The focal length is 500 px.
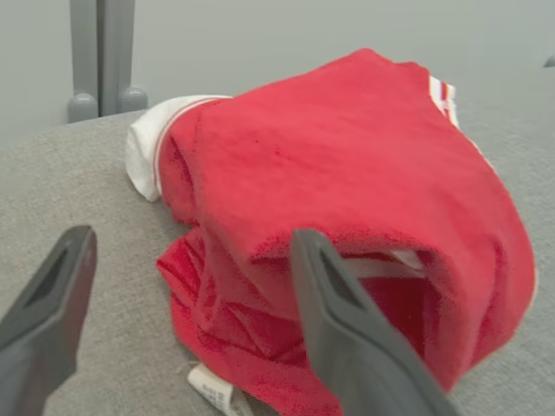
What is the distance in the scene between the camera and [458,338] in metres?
0.148

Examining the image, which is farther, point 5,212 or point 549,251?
point 549,251

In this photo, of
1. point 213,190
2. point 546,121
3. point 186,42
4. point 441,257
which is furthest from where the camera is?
point 186,42

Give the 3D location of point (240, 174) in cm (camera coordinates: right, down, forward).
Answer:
(-1.2, -1.1, 16.3)

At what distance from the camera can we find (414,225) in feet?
0.462

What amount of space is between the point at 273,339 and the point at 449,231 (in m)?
0.074

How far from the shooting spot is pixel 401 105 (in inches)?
8.70

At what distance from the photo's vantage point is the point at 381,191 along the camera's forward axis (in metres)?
0.153

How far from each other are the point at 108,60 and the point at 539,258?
1.682ft

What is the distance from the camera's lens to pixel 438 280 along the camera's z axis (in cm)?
13.9

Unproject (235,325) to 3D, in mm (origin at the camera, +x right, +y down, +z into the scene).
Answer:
(-16, 45, 189)

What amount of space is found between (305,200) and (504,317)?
0.237 feet

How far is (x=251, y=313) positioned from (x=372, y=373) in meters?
0.111

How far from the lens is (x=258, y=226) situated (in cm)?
14.2

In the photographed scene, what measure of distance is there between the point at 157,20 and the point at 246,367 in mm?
537

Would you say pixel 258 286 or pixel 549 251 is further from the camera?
pixel 549 251

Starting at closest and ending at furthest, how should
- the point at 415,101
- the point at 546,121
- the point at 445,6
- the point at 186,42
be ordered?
the point at 415,101
the point at 546,121
the point at 186,42
the point at 445,6

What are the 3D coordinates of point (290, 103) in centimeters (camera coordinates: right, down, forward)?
(0.5, -4.2, 20.4)

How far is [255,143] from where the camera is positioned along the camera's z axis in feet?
0.569

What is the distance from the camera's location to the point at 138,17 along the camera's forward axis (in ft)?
1.936

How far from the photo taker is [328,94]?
216mm

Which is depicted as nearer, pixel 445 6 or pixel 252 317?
pixel 252 317

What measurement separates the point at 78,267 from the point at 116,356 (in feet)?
0.426
